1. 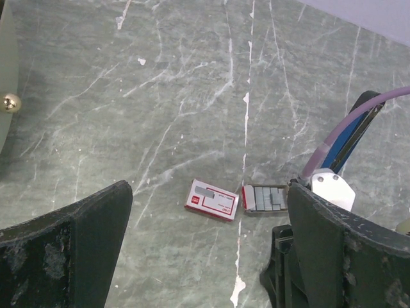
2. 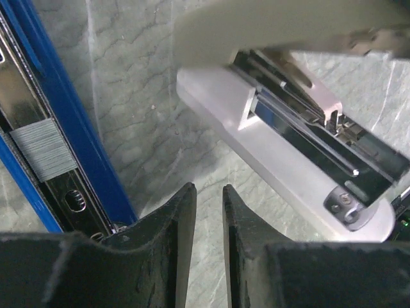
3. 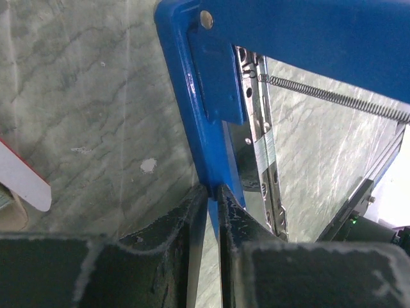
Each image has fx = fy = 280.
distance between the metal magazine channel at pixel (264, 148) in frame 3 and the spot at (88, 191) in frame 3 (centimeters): 8
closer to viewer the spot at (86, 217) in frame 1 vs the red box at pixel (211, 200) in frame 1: spot at (86, 217) in frame 1
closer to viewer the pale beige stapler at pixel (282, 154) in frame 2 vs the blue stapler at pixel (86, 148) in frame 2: pale beige stapler
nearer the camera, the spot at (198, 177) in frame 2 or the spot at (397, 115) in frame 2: spot at (198, 177) in frame 2
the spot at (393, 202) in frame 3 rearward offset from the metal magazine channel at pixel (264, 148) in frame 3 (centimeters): 49
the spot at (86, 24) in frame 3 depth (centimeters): 9
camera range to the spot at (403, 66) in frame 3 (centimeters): 6
